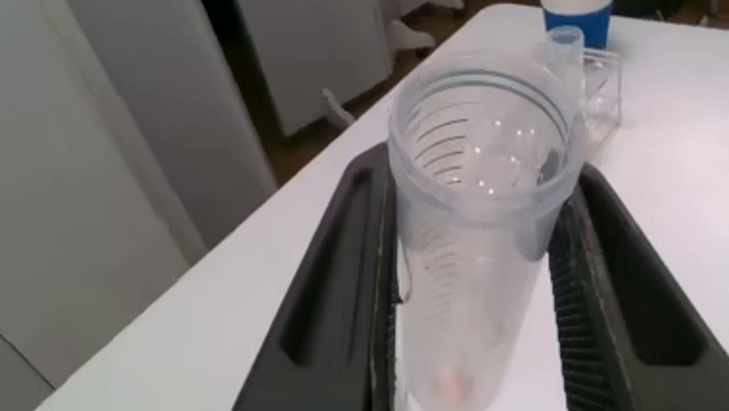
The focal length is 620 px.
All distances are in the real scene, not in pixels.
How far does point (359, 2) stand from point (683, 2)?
1.04 metres

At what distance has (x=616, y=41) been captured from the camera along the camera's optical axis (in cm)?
66.2

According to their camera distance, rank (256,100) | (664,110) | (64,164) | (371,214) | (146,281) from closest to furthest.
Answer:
(371,214), (664,110), (64,164), (146,281), (256,100)

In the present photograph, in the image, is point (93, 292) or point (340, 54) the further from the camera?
point (340, 54)

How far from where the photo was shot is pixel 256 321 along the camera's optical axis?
48.8 centimetres

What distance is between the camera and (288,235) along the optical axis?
1.813 feet

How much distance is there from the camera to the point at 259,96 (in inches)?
81.59

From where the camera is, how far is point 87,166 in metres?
0.95

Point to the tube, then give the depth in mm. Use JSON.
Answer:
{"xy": [467, 312], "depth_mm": 122}

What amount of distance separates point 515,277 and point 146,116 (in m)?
1.19

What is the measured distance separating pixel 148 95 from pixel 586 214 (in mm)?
1177

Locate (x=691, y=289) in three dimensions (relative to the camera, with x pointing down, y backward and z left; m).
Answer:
(0.058, -0.416, -0.228)

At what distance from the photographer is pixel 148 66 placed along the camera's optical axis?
3.742 ft

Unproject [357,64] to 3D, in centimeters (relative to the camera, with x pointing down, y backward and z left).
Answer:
(-42.7, -187.7, 1.7)

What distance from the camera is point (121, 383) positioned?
0.47 m

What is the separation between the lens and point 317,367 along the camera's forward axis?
0.255 ft

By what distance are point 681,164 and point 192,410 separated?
431 mm
